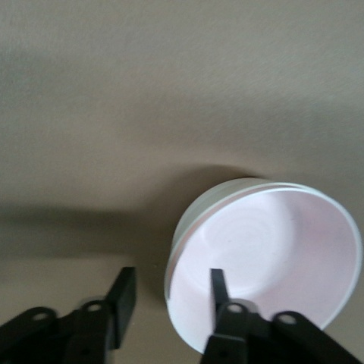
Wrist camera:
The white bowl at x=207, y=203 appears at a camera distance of 0.164 metres.
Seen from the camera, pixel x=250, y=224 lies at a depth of 0.193 metres.
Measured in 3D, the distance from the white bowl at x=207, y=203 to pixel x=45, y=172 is 0.096 metres.
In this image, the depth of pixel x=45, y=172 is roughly 0.173 metres.
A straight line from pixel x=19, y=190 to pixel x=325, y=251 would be 0.192 metres long.
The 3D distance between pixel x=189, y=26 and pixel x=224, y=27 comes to 0.020 metres.
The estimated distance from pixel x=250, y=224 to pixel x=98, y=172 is 0.102 metres.
